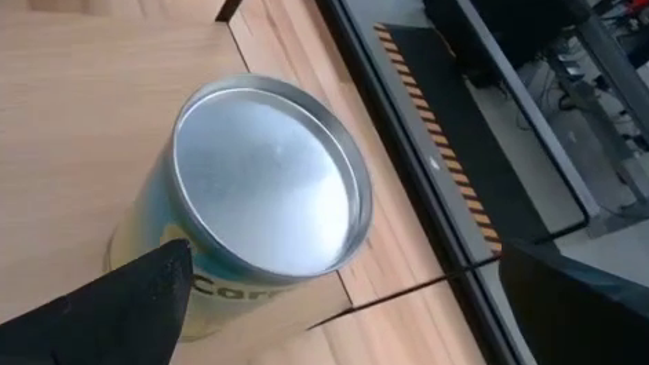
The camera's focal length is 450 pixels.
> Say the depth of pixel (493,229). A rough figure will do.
~1.9 meters
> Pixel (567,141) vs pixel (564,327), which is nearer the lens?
pixel (564,327)
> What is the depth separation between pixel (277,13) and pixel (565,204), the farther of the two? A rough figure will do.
~2.0 meters
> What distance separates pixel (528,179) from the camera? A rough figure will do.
~2.3 meters
